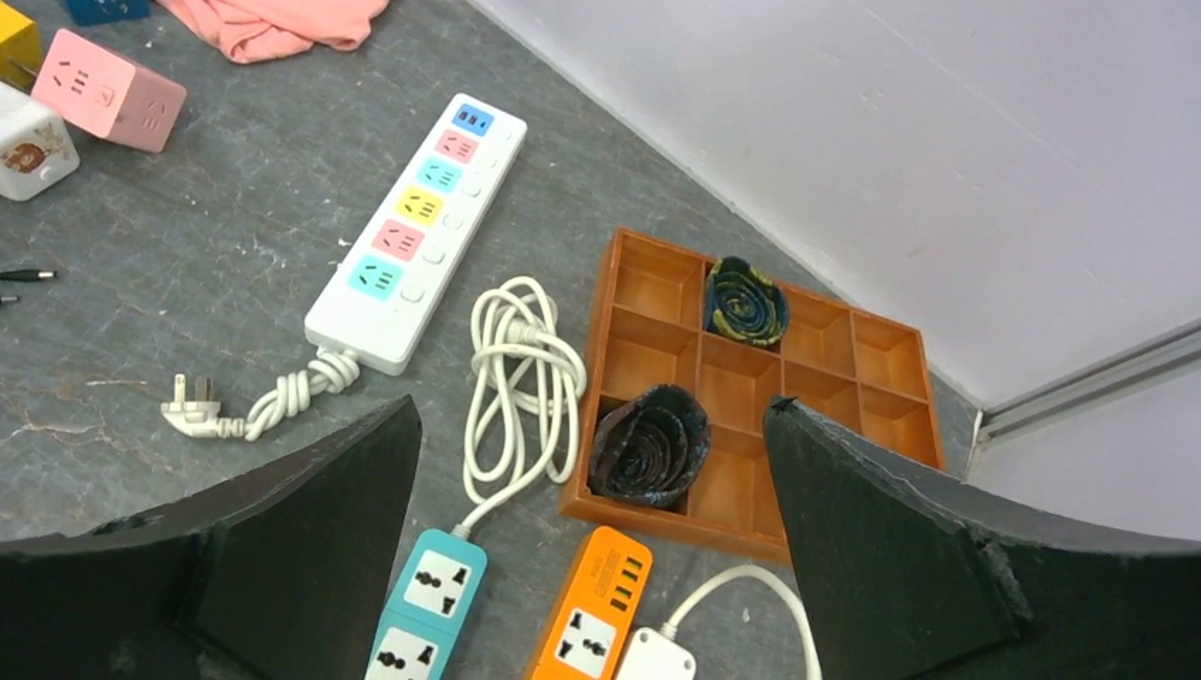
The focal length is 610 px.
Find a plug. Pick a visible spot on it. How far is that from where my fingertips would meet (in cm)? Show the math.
Where the fingertips would meet: pixel (590, 411), depth ≈ 15.0 cm
Plug: pixel (106, 92), depth ≈ 44.0 cm
Ahead = object depth - fingertip depth = 44.0 - 15.0 = 29.0 cm
Right of the fingertips ≈ -35.4 cm
Down from the fingertips ≈ -19.7 cm
Distance = sqrt(ahead^2 + right^2 + down^2) = sqrt(29.0^2 + (-35.4)^2 + (-19.7)^2) = 49.8 cm
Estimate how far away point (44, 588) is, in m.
0.049
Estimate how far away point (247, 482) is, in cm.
9.2
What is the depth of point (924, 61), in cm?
53.9
